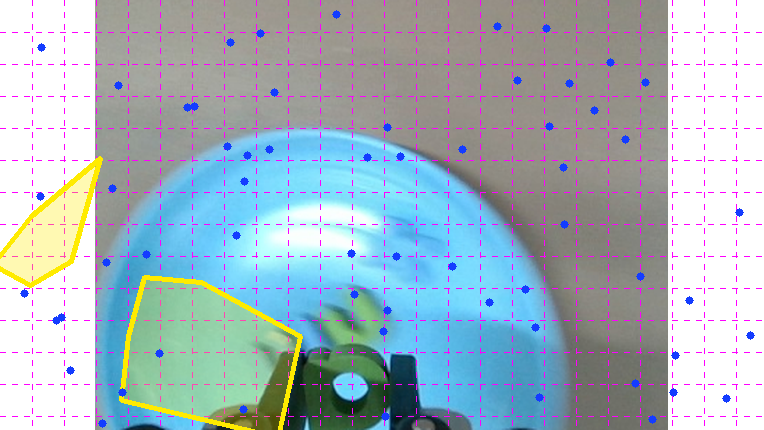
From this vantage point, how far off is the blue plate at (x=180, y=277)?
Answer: 247mm
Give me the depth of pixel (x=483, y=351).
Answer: 229mm
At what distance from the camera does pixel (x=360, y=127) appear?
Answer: 240mm
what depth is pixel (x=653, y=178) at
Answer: 219mm
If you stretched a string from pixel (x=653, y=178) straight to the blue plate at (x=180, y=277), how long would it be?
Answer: 209mm
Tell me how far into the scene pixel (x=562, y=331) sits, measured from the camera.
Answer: 229mm
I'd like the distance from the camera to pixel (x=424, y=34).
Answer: 232mm
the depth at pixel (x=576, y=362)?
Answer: 229mm
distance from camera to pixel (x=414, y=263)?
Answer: 231mm
